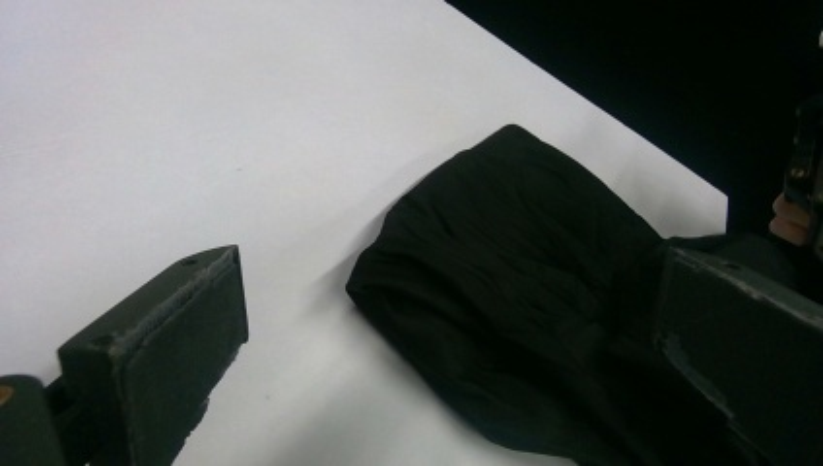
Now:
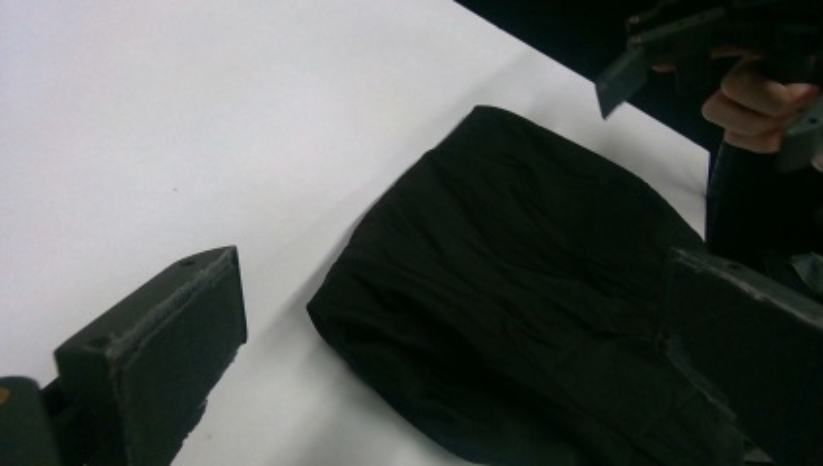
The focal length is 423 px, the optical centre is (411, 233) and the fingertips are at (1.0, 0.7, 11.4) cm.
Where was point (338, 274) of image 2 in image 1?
[379, 250]
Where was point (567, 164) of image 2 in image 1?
[572, 179]
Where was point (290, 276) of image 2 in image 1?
[330, 251]
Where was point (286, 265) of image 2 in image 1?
[327, 240]
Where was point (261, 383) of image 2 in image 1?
[301, 346]
